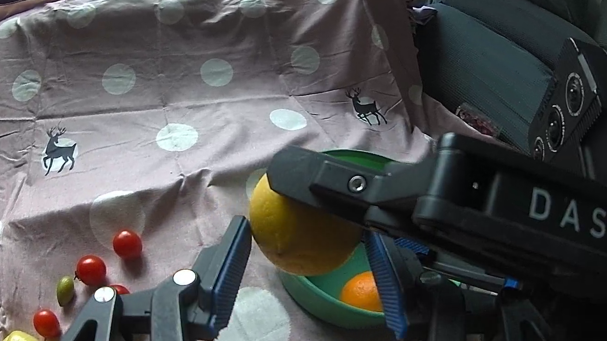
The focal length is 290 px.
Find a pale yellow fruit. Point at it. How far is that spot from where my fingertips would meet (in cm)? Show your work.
Where the fingertips would meet: pixel (311, 226), depth ≈ 13.1 cm
Pale yellow fruit: pixel (301, 238), depth ≈ 10.3 cm
Forward = object depth - fingertip depth = 10.3 - 13.1 = -2.8 cm
Right of the fingertips ≈ -0.4 cm
Down from the fingertips ≈ -0.3 cm
Straight-line distance = √(forward² + right² + down²) = √((-2.8)² + (-0.4)² + (-0.3)²) = 2.8 cm
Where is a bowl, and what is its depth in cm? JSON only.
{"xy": [316, 293], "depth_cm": 19.1}
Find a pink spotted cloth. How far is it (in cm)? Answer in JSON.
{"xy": [175, 92], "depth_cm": 47.4}
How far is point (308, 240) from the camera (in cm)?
10.3
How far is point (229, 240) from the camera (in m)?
0.099
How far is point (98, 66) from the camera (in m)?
0.402
